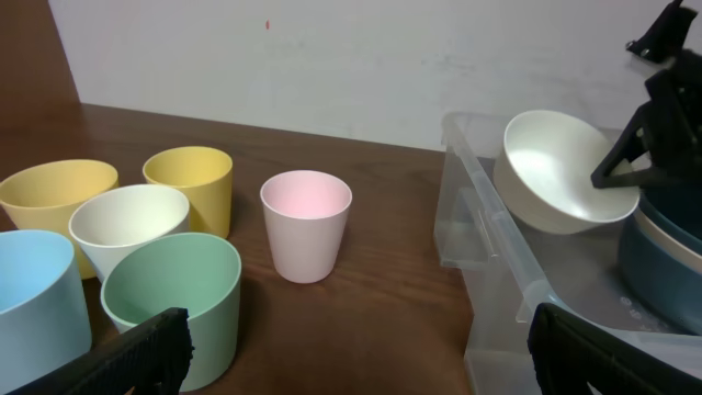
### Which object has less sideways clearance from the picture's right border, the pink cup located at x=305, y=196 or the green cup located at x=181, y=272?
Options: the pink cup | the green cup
the pink cup

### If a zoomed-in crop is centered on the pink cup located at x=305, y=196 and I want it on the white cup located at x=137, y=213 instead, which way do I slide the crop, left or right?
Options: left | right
left

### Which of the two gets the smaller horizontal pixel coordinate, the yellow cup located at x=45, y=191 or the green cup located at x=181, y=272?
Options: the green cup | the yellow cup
the yellow cup

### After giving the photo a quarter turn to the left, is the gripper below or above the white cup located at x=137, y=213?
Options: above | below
above

